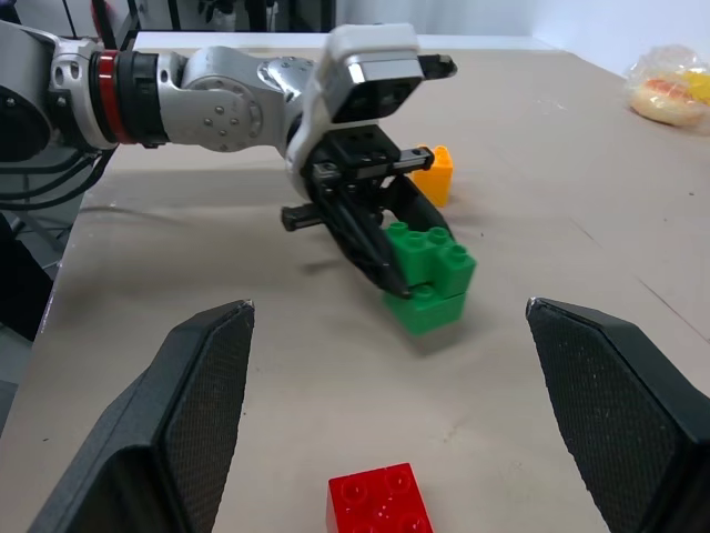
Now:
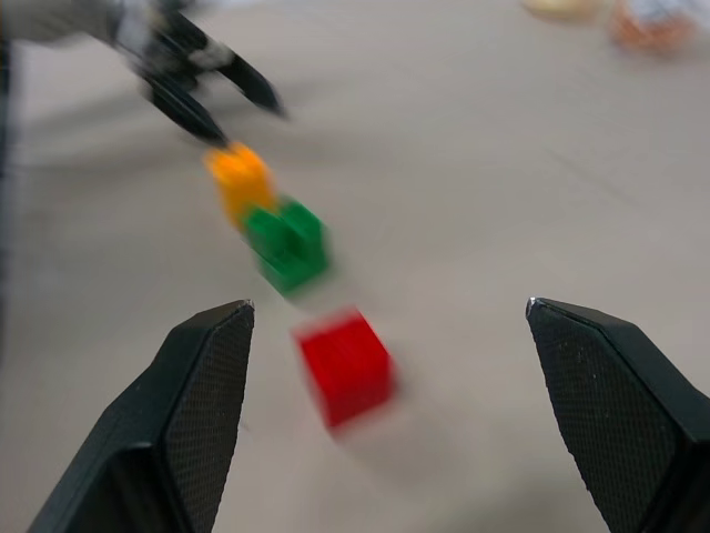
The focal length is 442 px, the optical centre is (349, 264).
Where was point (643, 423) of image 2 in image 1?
on the gripper
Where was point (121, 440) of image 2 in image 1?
on the gripper
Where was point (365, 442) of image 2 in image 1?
out of view
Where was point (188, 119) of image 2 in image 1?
moved
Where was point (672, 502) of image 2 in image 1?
on the gripper
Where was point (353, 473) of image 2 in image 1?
out of view
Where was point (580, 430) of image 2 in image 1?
on the gripper
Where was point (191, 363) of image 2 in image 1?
on the gripper
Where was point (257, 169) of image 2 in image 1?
moved
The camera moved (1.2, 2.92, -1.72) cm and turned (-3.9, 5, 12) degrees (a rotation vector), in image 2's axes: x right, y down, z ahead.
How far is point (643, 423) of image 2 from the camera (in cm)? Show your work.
Same point in image 1: it moves with the camera, so can't triangulate
Estimated depth ≈ 6.3 cm
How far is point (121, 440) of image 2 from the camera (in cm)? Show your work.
Same point in image 1: it moves with the camera, so can't triangulate
Estimated depth ≈ 5.8 cm
